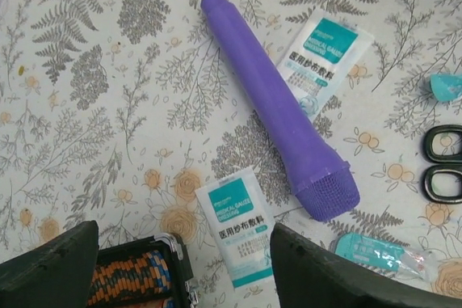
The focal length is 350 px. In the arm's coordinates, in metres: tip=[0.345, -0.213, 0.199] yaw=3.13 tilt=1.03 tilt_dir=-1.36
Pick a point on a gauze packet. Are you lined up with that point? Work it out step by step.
Gauze packet: at (241, 220)
Going straight down, the gripper lands at: (253, 228)
Error right in the image ≈ -0.011 m
Error up in the image ≈ 0.007 m
Image right, in the arm's axes = (cos(yaw), sin(yaw)) = (cos(3.13), sin(3.13)) = (-1.000, 0.012)
Image up, in the arm's axes = (-sin(yaw), cos(yaw)) = (-0.012, -1.000)
Move = error right × image right + error up × image up = -0.011 × (-1.000, 0.012) + 0.007 × (-0.012, -1.000) = (0.011, -0.007) m
Goal = tip + move = (0.345, -0.213) + (0.011, -0.007) = (0.356, -0.220) m
Distance to move = √(0.011² + (-0.007)²) = 0.013 m
Lined up (within 0.02 m)? 0.013 < 0.02, so yes
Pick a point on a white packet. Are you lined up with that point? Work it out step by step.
White packet: at (331, 44)
Going straight down, the gripper lands at: (253, 228)
Error right in the image ≈ 0.074 m
Error up in the image ≈ 0.162 m
Image right, in the arm's axes = (cos(yaw), sin(yaw)) = (cos(3.13), sin(3.13)) = (-1.000, 0.012)
Image up, in the arm's axes = (-sin(yaw), cos(yaw)) = (-0.012, -1.000)
Move = error right × image right + error up × image up = 0.074 × (-1.000, 0.012) + 0.162 × (-0.012, -1.000) = (-0.076, -0.161) m
Goal = tip + move = (0.345, -0.213) + (-0.076, -0.161) = (0.269, -0.374) m
Distance to move = √((-0.076)² + (-0.161)²) = 0.178 m
Lined up (within 0.02 m)? 0.178 ≥ 0.02, so no
